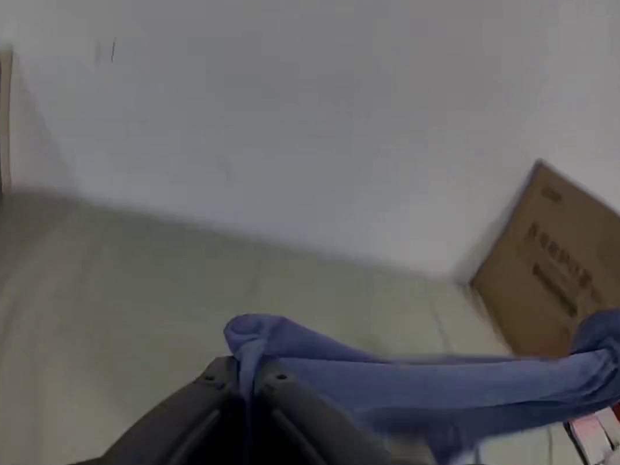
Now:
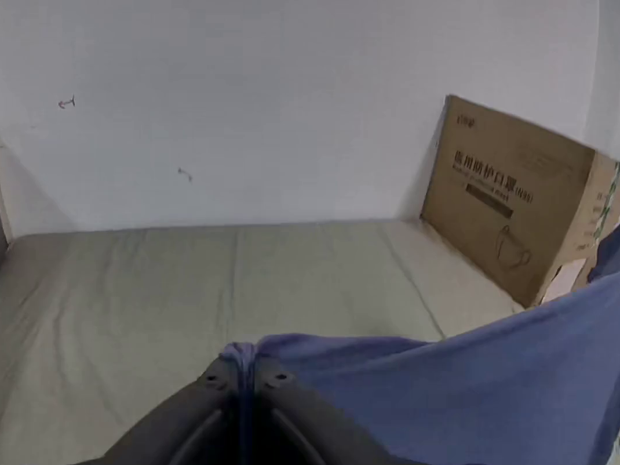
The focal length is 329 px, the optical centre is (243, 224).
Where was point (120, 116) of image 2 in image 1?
[163, 77]
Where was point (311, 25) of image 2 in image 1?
[416, 32]
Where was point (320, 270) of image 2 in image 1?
[354, 328]
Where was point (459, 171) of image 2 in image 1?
[530, 247]
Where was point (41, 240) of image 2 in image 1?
[37, 199]
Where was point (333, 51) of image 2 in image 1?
[433, 69]
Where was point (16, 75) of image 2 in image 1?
[55, 3]
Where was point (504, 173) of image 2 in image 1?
[580, 264]
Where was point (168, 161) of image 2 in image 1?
[207, 146]
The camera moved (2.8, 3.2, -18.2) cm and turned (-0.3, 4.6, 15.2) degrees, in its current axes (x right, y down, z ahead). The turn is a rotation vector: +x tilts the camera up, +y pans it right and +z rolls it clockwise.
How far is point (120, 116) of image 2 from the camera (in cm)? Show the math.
In image 1: (163, 77)
Lens distortion: too large to triangulate
Depth by eye ≈ 83.6 cm
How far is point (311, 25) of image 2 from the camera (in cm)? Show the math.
In image 1: (416, 32)
Lens distortion: too large to triangulate
Depth by eye ≈ 81.7 cm
